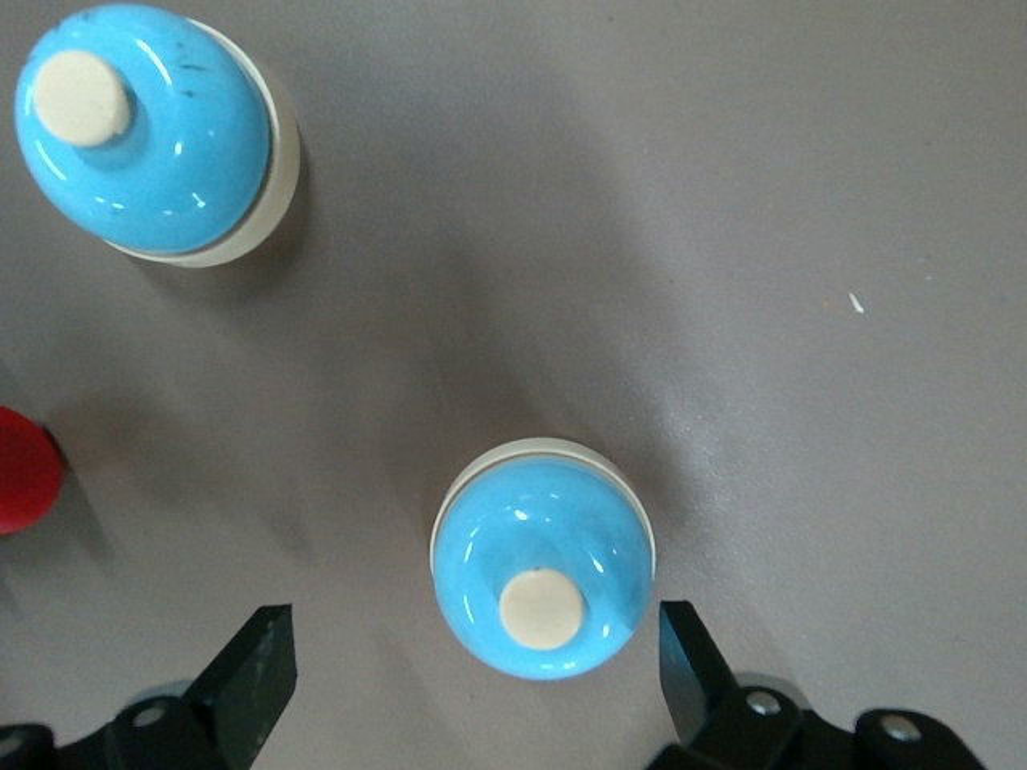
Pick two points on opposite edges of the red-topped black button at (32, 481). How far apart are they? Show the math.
True size ≈ 3.1 cm
Edge pixels: (32, 421), (32, 525)
Size in pixels = 525 - 421 = 104 px
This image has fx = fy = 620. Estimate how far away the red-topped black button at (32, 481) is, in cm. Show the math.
Depth = focal length * true size / size in pixels = 620 * 3.1 / 104 = 18.5 cm
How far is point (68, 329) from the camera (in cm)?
18.2
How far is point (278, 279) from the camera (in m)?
0.179
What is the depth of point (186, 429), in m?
0.184
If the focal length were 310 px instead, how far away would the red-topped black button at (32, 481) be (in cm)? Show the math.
Depth = focal length * true size / size in pixels = 310 * 3.1 / 104 = 9.2 cm
